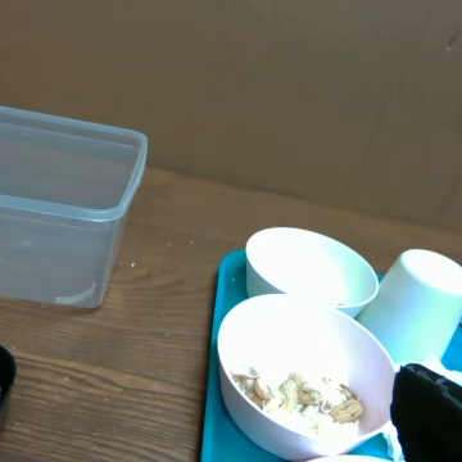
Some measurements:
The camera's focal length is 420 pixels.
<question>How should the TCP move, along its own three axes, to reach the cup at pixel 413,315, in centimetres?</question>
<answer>right: 16.8 centimetres, then down: 12.6 centimetres, then forward: 18.9 centimetres</answer>
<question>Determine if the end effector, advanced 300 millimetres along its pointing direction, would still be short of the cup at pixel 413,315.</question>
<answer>no</answer>
